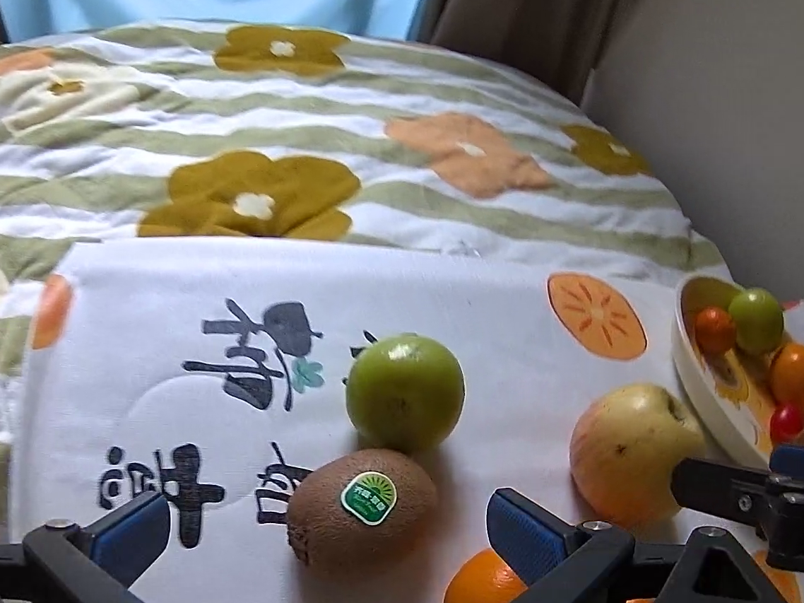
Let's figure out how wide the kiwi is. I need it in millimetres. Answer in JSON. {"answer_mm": 60}
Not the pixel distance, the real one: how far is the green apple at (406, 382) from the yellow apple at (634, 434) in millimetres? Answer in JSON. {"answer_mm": 108}
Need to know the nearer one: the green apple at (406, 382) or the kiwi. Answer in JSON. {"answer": "kiwi"}
